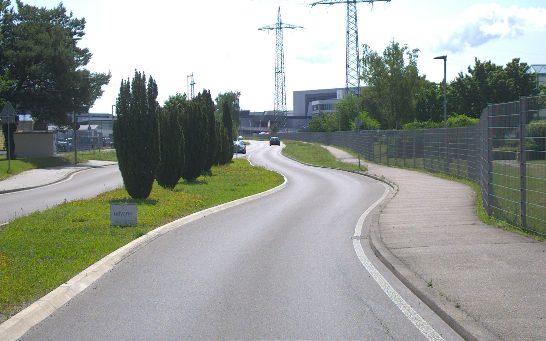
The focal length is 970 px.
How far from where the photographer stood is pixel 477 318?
8.05 meters

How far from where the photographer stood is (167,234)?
17.0 m

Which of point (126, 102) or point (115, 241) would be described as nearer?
point (115, 241)

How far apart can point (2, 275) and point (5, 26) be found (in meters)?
51.8

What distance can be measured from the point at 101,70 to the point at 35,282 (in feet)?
175

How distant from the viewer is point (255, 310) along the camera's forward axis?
30.0 feet

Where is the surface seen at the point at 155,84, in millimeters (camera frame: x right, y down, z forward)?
(-2945, -2084, 24761)

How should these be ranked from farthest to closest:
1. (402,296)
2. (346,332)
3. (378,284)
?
(378,284)
(402,296)
(346,332)

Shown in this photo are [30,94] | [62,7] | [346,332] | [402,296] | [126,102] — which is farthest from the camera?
[62,7]

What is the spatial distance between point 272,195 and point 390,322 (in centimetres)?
2110

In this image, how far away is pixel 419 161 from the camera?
50.9 m

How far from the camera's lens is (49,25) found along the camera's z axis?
63875mm

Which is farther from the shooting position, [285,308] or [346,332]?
[285,308]

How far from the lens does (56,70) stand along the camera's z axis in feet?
196

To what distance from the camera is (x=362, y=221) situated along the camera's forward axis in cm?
1977

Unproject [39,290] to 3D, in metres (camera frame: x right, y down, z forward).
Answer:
(-2.35, 1.24, 9.88)

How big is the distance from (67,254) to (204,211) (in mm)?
8156

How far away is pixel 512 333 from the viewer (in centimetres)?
740

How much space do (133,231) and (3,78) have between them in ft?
140

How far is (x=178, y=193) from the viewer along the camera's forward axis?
87.2ft

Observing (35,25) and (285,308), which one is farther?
(35,25)

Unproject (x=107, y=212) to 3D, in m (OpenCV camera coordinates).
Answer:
(-3.33, 0.92, 19.86)

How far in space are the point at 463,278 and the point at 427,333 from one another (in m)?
2.56
